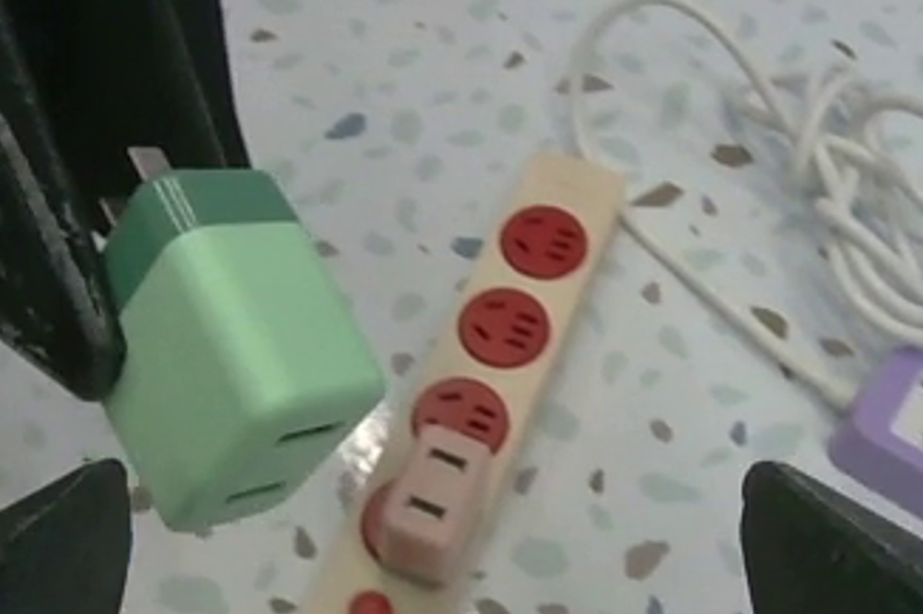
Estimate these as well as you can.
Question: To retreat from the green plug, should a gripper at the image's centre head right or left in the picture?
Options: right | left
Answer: right

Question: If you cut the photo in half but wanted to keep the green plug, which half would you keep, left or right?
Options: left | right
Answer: left

